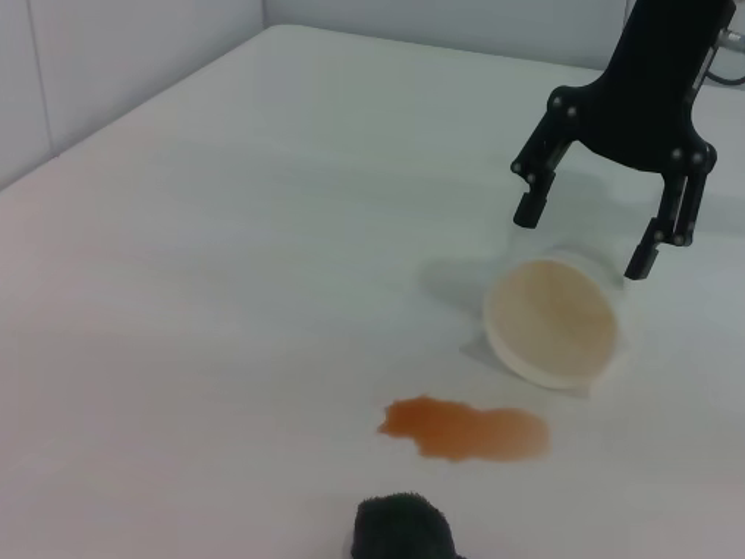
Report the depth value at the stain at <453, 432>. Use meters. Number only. 0.429
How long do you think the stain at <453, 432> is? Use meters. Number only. 0.079
